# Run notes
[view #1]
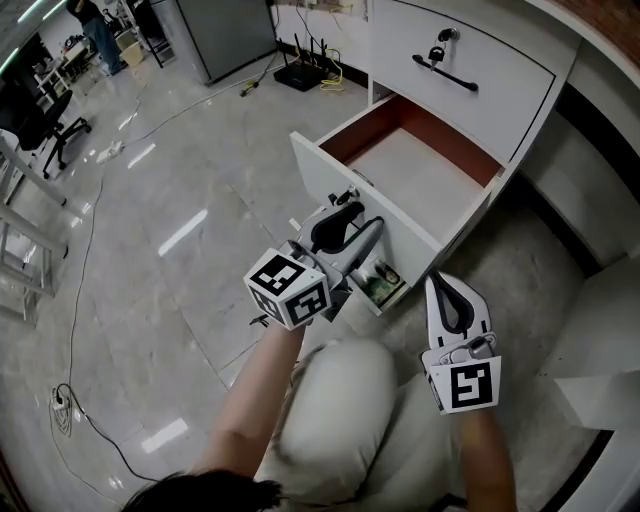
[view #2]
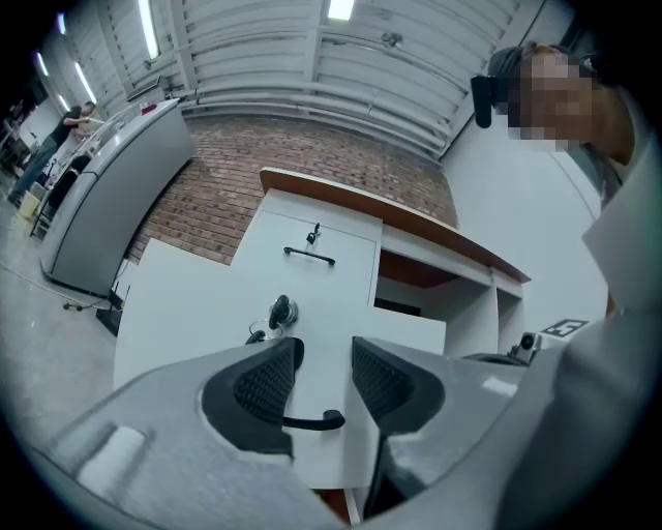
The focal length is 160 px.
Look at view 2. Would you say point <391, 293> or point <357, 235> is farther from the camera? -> point <391, 293>
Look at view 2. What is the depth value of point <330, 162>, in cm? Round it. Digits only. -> 126
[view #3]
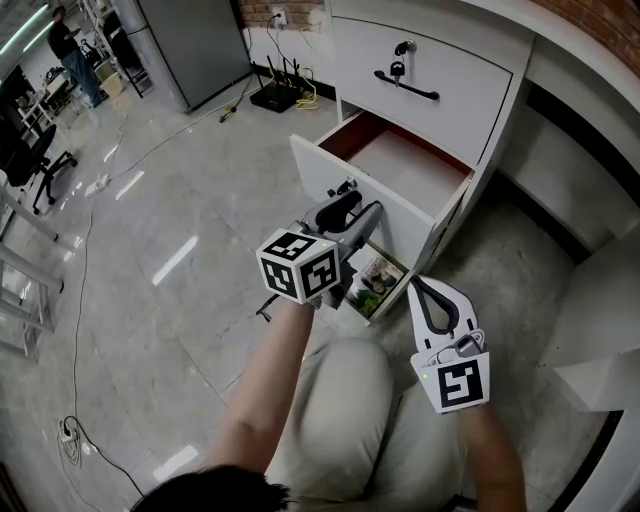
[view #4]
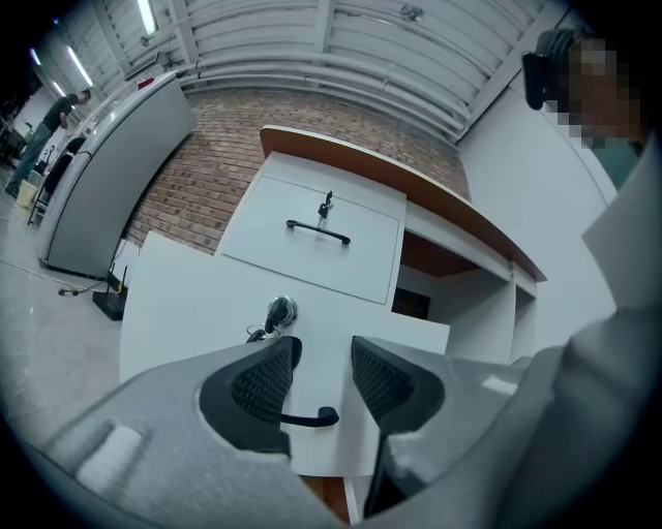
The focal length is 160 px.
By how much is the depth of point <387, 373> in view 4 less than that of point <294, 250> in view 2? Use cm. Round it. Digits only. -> 27
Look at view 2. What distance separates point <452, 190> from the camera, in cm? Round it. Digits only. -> 145
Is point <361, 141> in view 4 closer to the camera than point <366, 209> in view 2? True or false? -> False
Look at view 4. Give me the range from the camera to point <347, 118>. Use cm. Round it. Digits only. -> 117
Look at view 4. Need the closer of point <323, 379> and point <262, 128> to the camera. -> point <323, 379>
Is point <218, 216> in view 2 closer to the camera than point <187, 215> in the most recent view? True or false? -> False
